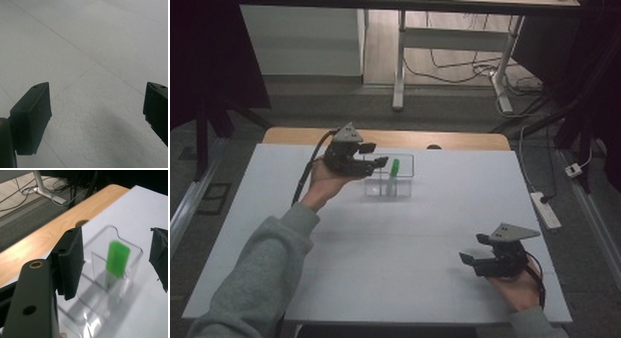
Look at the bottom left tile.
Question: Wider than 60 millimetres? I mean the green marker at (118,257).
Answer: Nope.

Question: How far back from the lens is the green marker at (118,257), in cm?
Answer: 17 centimetres.

